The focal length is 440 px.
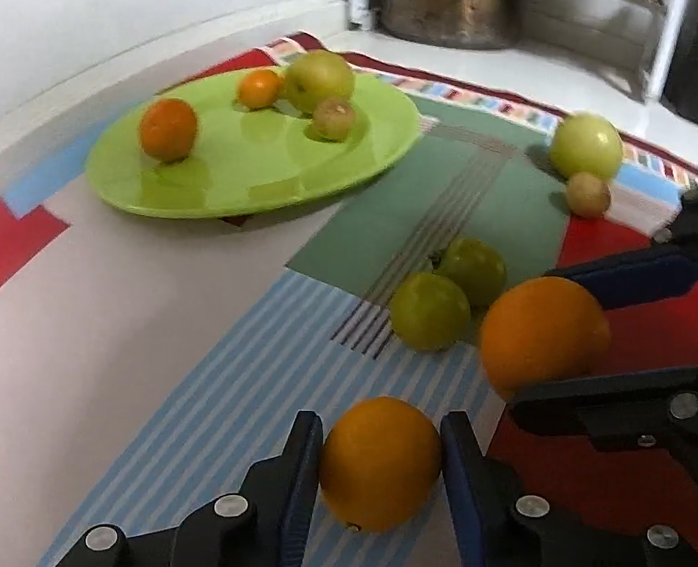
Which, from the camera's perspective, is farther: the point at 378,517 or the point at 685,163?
the point at 685,163

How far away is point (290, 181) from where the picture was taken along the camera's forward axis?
0.234 meters

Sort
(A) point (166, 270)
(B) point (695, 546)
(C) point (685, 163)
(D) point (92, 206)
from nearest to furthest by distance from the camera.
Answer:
(B) point (695, 546), (A) point (166, 270), (D) point (92, 206), (C) point (685, 163)

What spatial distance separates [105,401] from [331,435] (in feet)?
0.320

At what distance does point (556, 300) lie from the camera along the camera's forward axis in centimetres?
11.3

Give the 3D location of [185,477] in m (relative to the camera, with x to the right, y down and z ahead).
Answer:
(-0.055, 0.063, 0.128)

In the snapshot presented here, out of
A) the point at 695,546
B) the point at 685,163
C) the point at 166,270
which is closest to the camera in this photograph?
the point at 695,546

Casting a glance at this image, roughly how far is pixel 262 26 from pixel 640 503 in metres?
0.501

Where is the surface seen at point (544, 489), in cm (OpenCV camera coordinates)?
(6.3, 6.7, 12.2)

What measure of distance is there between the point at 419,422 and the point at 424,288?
5.4 centimetres

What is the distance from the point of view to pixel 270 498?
3.16 inches

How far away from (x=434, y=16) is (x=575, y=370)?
1.612 feet

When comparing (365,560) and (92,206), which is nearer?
(365,560)

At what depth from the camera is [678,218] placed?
11.6 centimetres

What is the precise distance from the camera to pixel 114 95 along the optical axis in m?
0.301

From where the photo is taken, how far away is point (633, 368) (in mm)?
154

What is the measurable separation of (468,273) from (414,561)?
10.4 cm

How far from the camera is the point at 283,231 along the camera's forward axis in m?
0.216

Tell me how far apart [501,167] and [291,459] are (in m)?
0.232

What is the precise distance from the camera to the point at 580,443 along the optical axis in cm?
13.3

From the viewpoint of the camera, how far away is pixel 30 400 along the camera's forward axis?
0.479 feet

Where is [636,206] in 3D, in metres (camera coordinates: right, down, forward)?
(0.185, -0.053, 0.240)

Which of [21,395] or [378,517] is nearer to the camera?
[378,517]
